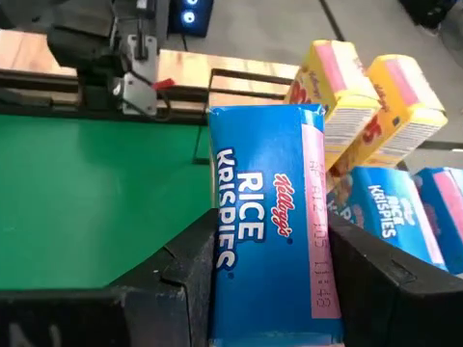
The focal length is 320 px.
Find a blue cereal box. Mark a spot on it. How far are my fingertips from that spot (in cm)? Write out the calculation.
Where the fingertips would meet: at (275, 226), depth ≈ 10.9 cm
Blue cereal box: at (267, 184), depth ≈ 8.9 cm
Forward = object depth - fingertip depth = 8.9 - 10.9 = -2.0 cm
Right of the fingertips ≈ -0.4 cm
Down from the fingertips ≈ -1.5 cm
Straight-line distance = sqrt(forward^2 + right^2 + down^2) = sqrt((-2.0)^2 + (-0.4)^2 + (-1.5)^2) = 2.5 cm
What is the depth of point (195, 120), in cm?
51.7
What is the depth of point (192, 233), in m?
0.09
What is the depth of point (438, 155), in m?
1.86
